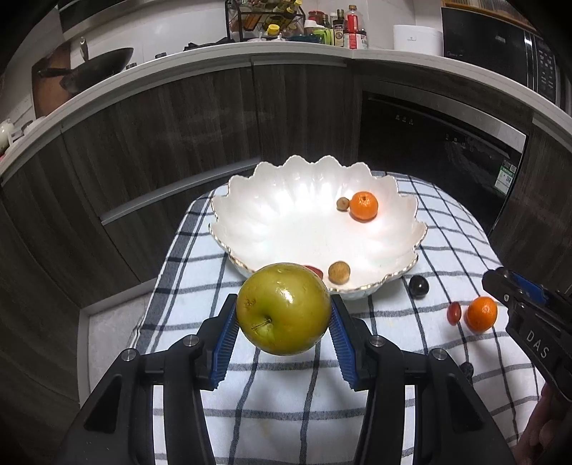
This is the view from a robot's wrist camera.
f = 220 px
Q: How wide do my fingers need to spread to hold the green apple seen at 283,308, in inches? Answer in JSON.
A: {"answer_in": 1.7}
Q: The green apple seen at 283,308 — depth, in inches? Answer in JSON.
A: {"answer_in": 3.5}
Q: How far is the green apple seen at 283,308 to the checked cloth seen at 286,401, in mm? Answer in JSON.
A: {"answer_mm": 139}
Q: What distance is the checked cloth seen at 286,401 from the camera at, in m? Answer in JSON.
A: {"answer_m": 0.165}
